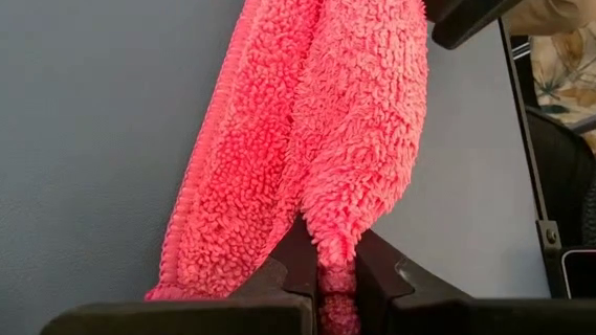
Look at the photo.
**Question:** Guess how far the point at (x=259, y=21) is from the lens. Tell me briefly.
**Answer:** 12.9 centimeters, roughly.

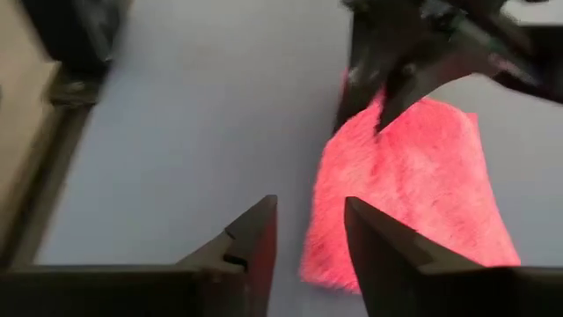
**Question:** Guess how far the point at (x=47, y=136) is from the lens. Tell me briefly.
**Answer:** 13.4 centimeters, roughly.

